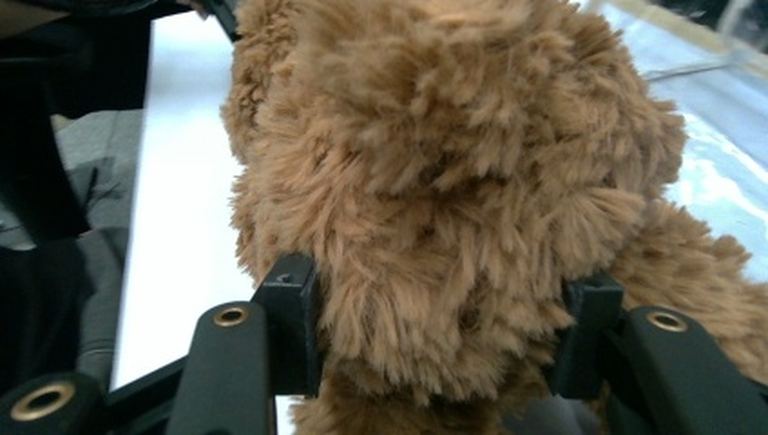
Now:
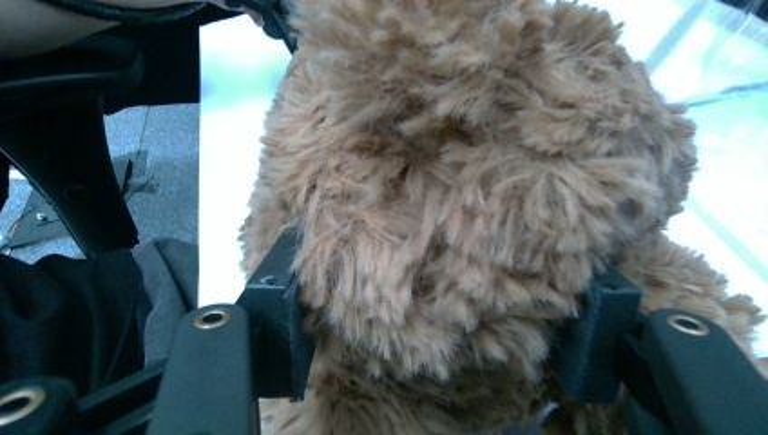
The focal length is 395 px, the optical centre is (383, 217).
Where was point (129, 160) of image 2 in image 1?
[94, 167]
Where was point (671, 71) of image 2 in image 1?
hidden
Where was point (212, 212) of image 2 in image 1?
[151, 189]
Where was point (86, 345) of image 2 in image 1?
[17, 326]
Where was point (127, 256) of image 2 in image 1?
[71, 244]
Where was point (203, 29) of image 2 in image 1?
[159, 24]
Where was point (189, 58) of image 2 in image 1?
hidden
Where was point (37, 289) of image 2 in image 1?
out of view
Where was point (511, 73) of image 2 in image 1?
moved
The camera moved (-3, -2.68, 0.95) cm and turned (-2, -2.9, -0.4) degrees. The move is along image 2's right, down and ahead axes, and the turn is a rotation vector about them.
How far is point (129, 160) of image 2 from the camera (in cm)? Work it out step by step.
Match in image 1: (94, 167)
Lens distortion: small
With the camera's turn undone = (94, 167) rotated by (2, 2.9, 0.4) degrees = (123, 153)
Shift in y = 153 - 160 = -7 px, too small to triangulate
Depth by eye ≈ 136.0 cm
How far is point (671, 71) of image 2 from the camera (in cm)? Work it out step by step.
Match in image 1: hidden, so can't triangulate
Depth by eye ≈ 34.1 cm
